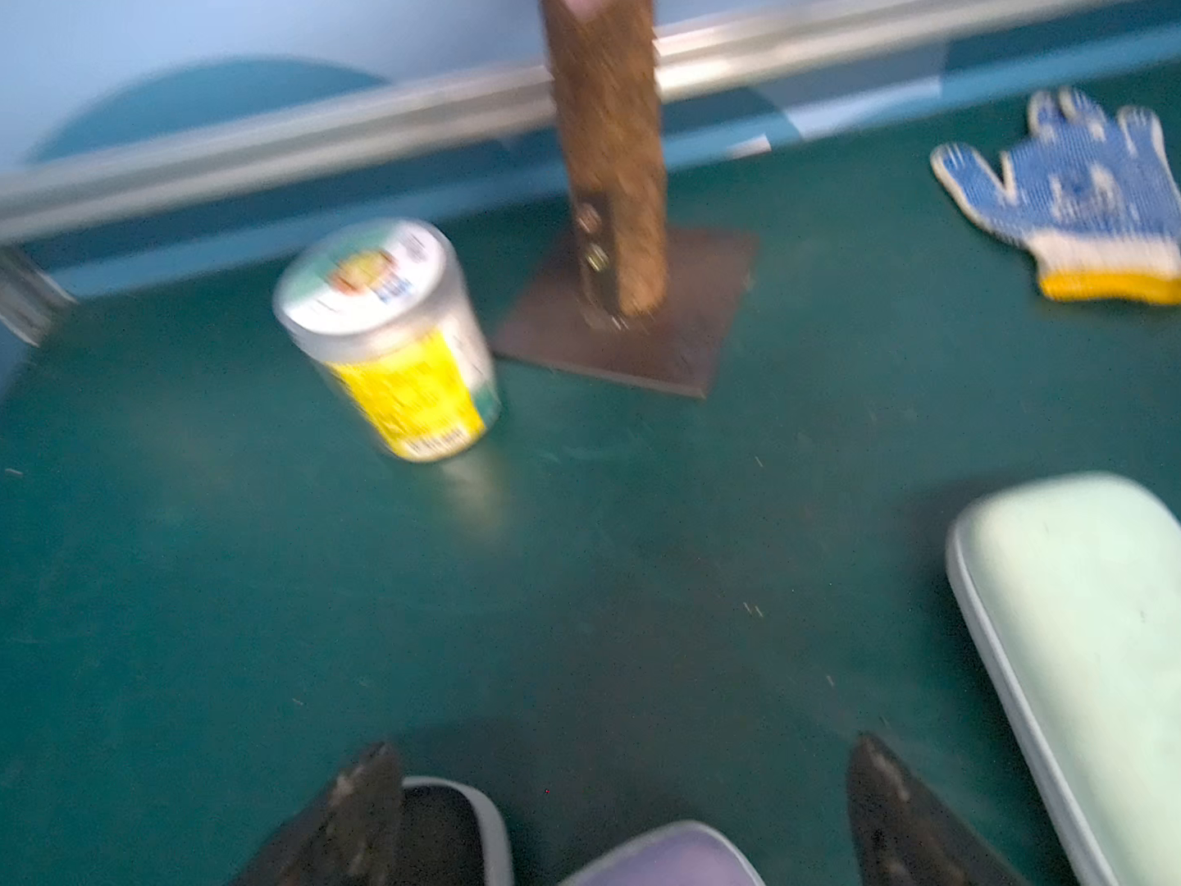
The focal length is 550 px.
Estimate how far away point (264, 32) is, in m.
0.34
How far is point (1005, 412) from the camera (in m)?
0.26
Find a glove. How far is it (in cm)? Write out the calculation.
Location: (1077, 198)
Opposite edges: (992, 235), (1175, 179)
Apparent size = sqrt((1175 - 992)^2 + (235 - 179)^2) = 191 px
Real size: about 10.7 cm
Depth = focal length * real size / apparent size = 550 * 10.7 / 191 = 30.8 cm
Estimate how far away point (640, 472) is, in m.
0.27
